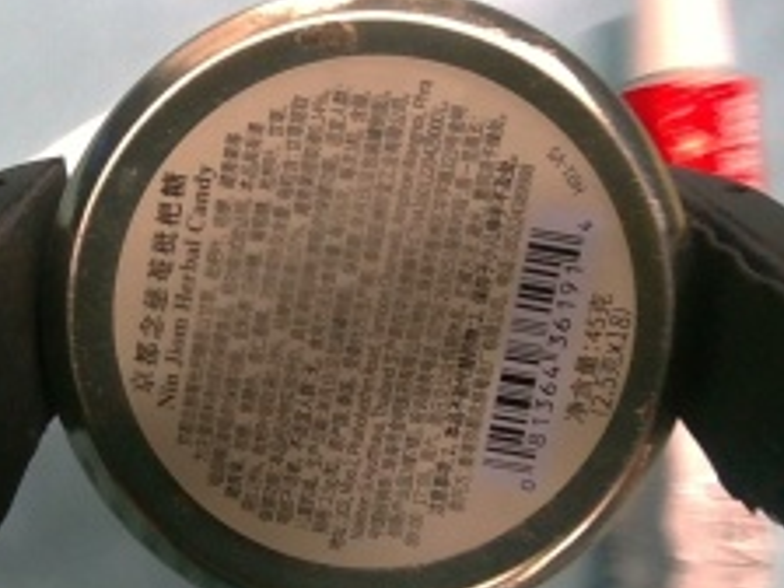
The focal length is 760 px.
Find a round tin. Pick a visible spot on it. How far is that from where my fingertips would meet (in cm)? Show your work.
Where the fingertips would meet: at (334, 247), depth ≈ 10.8 cm
Round tin: at (369, 218), depth ≈ 7.1 cm
Forward = object depth - fingertip depth = 7.1 - 10.8 = -3.7 cm
Right of the fingertips ≈ 0.2 cm
Down from the fingertips ≈ -0.1 cm
Distance = sqrt(forward^2 + right^2 + down^2) = sqrt((-3.7)^2 + 0.2^2 + (-0.1)^2) = 3.7 cm
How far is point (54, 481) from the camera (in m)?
0.127
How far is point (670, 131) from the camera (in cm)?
11.7
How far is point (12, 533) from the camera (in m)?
0.126
